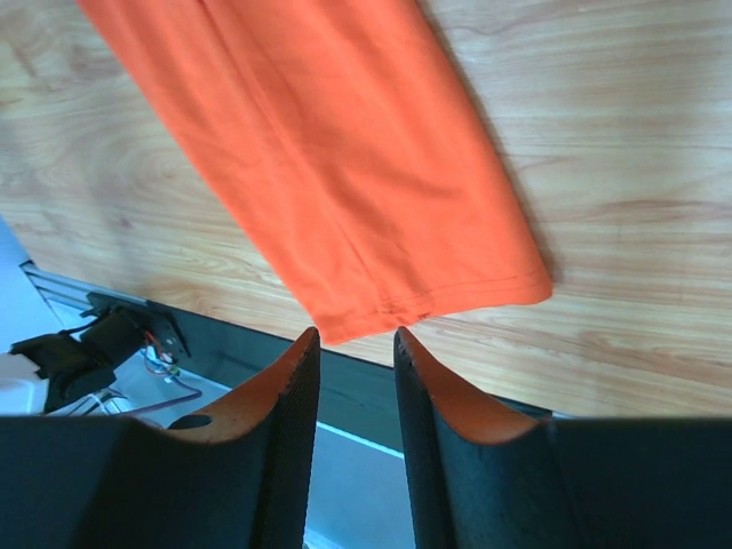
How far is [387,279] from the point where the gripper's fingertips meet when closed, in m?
0.155

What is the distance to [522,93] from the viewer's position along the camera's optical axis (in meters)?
0.207

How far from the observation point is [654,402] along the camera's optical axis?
0.266 meters

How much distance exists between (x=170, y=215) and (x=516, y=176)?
32.7cm

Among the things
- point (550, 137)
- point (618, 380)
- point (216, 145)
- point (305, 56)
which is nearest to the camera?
point (550, 137)

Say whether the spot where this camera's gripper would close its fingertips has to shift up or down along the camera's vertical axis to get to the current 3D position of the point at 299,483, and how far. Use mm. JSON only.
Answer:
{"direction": "down", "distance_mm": 21}

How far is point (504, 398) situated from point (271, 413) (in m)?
0.295

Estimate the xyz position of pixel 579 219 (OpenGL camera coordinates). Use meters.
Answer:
(0.112, 0.028, -0.227)

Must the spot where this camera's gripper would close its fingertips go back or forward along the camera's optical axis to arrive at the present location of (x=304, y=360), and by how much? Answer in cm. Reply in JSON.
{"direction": "back", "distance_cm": 4.1}

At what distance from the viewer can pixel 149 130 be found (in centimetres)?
36.7

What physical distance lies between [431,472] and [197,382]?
2.059ft

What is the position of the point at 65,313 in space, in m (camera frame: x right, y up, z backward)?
(-0.522, -0.073, -0.774)

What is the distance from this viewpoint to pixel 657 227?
209mm

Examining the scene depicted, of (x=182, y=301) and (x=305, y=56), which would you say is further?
(x=182, y=301)

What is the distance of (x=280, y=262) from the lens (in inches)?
14.36

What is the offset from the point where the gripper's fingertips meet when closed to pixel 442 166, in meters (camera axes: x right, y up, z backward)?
(0.046, 0.079, -0.096)

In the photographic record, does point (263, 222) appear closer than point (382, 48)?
No

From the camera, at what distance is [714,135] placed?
17.9 cm

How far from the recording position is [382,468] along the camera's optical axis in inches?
19.13

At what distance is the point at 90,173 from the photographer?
1.501 ft

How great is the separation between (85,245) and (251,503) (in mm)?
620

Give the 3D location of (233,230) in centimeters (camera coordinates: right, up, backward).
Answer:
(-11.0, 3.7, -38.5)

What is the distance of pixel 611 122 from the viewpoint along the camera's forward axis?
0.640 ft

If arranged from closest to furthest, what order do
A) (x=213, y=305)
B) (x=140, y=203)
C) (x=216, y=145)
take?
(x=216, y=145)
(x=140, y=203)
(x=213, y=305)

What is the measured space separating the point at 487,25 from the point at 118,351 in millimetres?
563

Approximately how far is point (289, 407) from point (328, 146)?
8.38 inches
